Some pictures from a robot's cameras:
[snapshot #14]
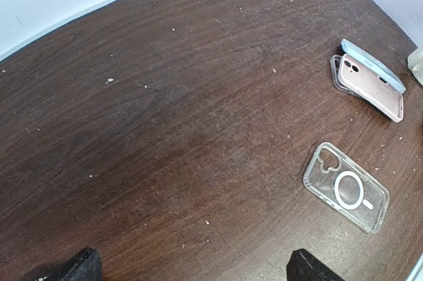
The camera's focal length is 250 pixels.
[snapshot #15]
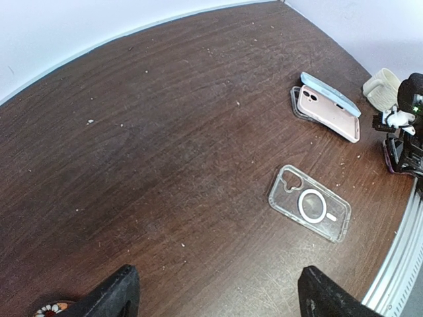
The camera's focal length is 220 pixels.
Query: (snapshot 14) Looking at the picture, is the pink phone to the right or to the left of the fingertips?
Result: Right.
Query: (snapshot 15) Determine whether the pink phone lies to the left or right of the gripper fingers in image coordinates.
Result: Right.
